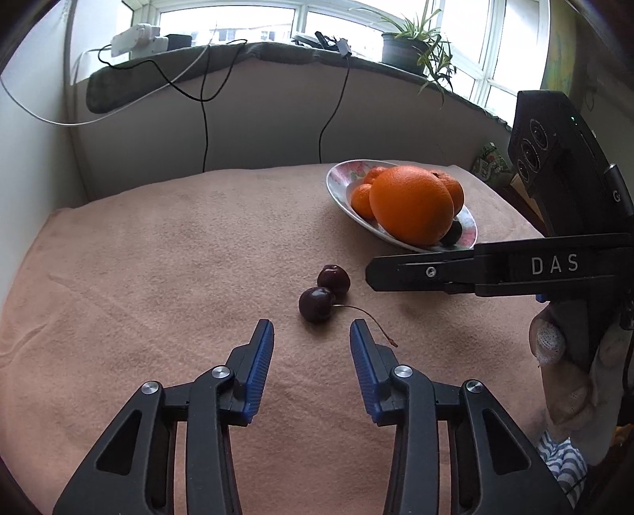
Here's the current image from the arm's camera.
Measured in 3D, the distance from the spot at (120, 329) to the spot at (351, 76) is 54 cm.
The distance from the camera to the spot at (257, 304) is 16 cm.
Relative to the camera, the spot at (435, 193) sits at a depth of 16 cm.
The spot at (361, 241) appears at a camera distance of 23 cm.
